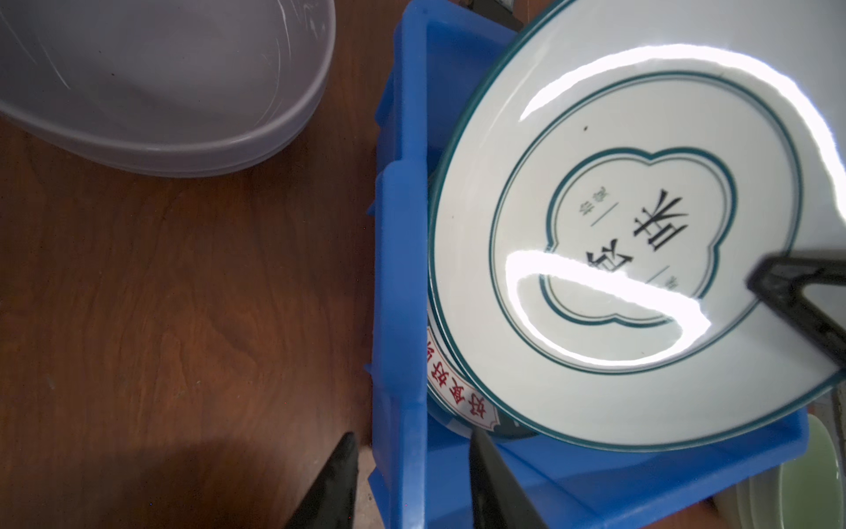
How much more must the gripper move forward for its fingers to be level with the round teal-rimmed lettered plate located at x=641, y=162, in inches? 3.2 in
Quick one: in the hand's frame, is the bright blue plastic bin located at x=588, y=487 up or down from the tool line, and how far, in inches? 3.5 in down
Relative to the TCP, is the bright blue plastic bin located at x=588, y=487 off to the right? Yep
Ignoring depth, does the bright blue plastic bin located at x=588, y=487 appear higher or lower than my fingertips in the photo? Lower
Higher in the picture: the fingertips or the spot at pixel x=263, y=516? The fingertips
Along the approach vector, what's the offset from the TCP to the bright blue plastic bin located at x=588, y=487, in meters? 0.037 m
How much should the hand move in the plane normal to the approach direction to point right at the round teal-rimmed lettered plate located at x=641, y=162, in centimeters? 10.5 cm right, 7.0 cm up
